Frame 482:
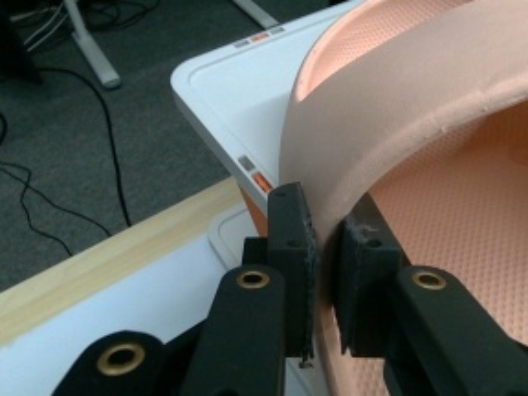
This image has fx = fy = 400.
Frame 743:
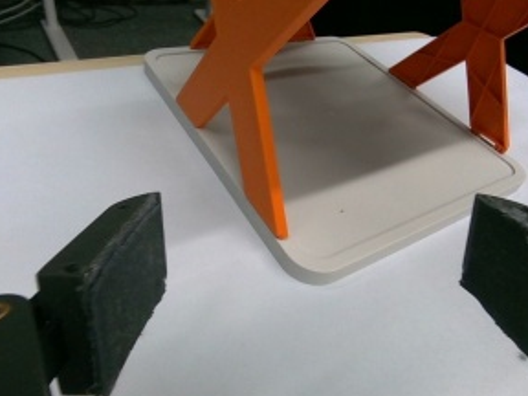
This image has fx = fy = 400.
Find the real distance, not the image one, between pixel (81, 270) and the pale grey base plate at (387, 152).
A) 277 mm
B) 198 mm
A
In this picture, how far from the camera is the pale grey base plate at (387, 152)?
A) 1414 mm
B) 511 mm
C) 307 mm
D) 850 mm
C
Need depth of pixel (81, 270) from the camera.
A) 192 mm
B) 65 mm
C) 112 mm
B
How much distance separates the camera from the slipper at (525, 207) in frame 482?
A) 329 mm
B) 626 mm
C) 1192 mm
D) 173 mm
D
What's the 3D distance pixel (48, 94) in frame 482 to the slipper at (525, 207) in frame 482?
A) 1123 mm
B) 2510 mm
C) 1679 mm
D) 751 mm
C
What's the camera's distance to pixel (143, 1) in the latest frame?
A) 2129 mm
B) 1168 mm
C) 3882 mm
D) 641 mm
A
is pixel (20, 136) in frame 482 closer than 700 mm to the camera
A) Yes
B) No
B
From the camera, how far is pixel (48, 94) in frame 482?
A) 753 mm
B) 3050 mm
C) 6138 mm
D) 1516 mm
D
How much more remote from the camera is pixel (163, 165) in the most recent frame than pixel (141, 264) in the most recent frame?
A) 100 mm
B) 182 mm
B
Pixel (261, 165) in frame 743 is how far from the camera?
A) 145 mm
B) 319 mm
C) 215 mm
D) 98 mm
C
